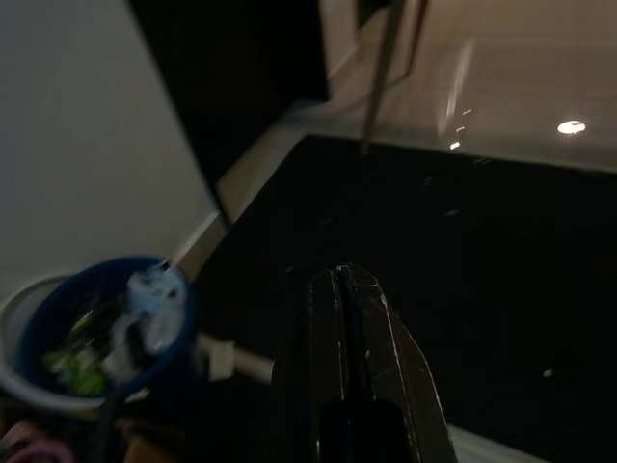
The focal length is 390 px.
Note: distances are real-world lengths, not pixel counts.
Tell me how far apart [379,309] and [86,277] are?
0.84 metres

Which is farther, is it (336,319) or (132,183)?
(132,183)

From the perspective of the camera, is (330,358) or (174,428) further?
(174,428)

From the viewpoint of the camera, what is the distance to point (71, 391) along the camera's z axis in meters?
0.68

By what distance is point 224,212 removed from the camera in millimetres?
1175

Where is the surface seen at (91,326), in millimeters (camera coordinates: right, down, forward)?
(-429, 187, 760)

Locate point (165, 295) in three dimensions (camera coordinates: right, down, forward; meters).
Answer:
(-0.289, 0.129, 0.772)

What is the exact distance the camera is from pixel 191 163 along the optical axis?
1.02m

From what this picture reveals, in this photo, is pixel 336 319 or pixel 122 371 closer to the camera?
pixel 336 319

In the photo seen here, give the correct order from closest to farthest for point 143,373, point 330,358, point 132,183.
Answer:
point 330,358
point 143,373
point 132,183

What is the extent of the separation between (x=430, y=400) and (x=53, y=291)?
0.85 m

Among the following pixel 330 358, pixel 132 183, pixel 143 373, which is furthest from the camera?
pixel 132 183

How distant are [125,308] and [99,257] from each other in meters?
0.14

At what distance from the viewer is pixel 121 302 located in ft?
2.65

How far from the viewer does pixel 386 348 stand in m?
0.07

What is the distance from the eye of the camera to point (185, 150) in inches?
39.06

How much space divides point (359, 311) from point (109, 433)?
68.1 cm

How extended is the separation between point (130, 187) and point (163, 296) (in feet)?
0.88

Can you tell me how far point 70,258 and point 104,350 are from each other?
0.644 ft

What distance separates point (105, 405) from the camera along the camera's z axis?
0.62 meters

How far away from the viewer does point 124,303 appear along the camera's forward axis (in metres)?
0.81

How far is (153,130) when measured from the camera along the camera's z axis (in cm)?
89.2

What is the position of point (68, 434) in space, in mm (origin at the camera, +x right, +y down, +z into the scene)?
(-375, 315, 605)
